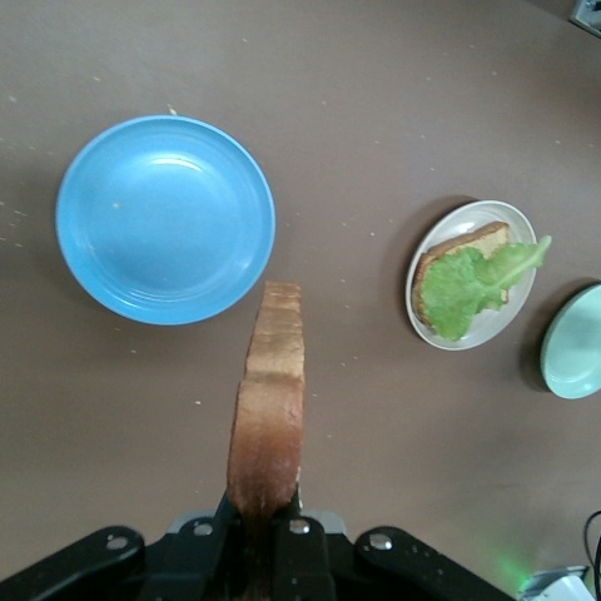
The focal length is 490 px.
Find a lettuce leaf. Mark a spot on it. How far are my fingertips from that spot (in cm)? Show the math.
Where the fingertips would meet: pixel (264, 489), depth ≈ 16.4 cm
Lettuce leaf: pixel (467, 282), depth ≈ 57.7 cm
Forward = object depth - fingertip depth = 57.7 - 16.4 = 41.3 cm
Right of the fingertips ≈ 21.6 cm
Down from the fingertips ≈ -9.1 cm
Distance = √(forward² + right² + down²) = √(41.3² + 21.6² + (-9.1)²) = 47.5 cm
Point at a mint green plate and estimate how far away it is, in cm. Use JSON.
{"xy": [592, 338], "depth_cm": 76.0}
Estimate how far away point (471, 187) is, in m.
0.583
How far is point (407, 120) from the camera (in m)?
0.523
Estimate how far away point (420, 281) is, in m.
0.577
